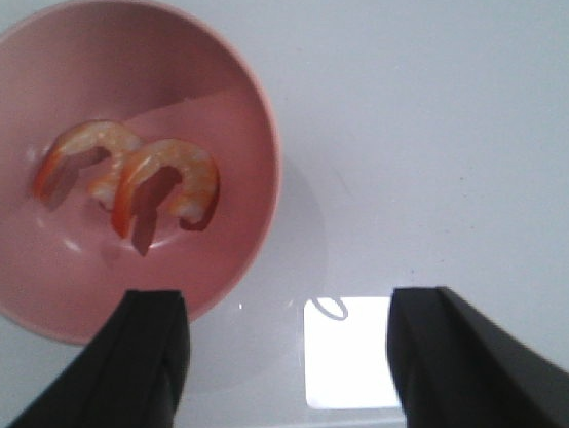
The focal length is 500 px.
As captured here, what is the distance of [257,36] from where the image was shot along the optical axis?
0.869 ft

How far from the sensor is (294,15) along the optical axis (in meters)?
0.266

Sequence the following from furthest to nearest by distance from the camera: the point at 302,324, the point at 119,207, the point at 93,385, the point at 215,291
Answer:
the point at 302,324 → the point at 119,207 → the point at 215,291 → the point at 93,385

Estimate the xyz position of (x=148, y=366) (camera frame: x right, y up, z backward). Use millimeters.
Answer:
(-27, -30, -102)

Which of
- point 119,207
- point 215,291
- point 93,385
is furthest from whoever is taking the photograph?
point 119,207

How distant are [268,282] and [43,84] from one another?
0.142m

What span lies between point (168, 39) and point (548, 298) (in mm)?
230

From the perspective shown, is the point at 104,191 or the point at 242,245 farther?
the point at 104,191

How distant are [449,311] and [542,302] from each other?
203mm

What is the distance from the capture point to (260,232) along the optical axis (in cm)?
20.2

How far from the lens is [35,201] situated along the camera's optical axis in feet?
0.779

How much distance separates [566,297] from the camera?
273 millimetres

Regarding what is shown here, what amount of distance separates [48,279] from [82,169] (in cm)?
5.4

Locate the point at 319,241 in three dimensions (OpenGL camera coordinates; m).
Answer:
(0.019, -0.014, -0.267)

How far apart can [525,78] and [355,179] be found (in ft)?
0.348

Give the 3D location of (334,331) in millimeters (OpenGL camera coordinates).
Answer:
(26, -61, -268)

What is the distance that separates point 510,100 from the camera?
0.272 meters

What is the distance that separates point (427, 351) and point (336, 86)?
19.8 centimetres

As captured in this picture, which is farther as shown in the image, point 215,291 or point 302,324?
point 302,324

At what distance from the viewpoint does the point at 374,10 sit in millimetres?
268

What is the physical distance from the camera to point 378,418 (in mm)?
270

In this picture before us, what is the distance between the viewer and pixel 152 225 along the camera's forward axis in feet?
0.803
